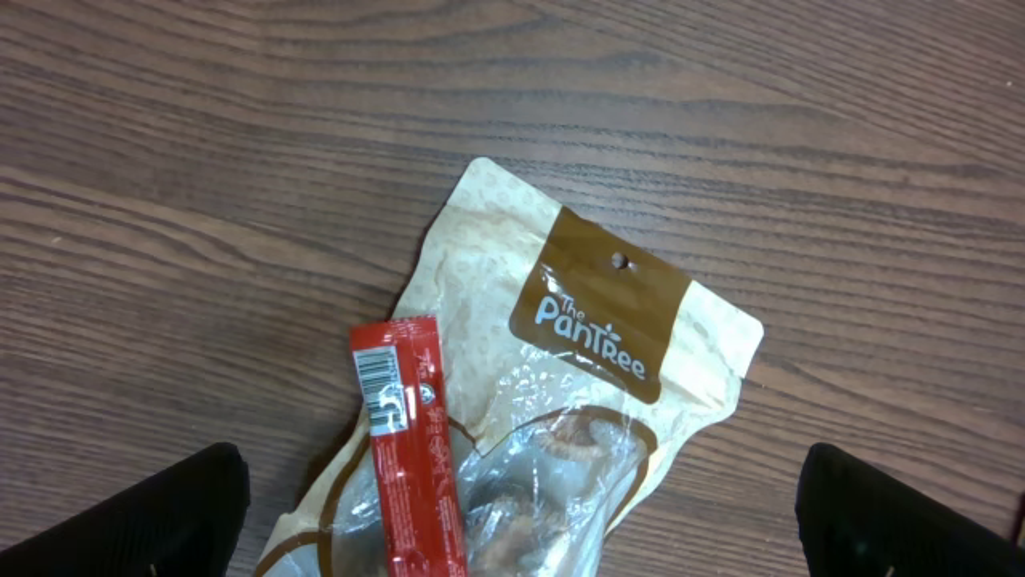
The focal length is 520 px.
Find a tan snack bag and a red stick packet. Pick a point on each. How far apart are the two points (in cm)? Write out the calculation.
Tan snack bag: at (599, 350), depth ≈ 20.7 cm
Red stick packet: at (396, 345), depth ≈ 19.9 cm
Gap in the image plane ≈ 7.9 cm
Depth gap = 20.7 - 19.9 = 0.8 cm
Total distance = √(gap in the image plane² + depth gap²) = √(7.9² + 0.8²) = 7.9 cm
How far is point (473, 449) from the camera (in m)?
0.205
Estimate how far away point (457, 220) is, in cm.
21.1
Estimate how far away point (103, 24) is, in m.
0.202
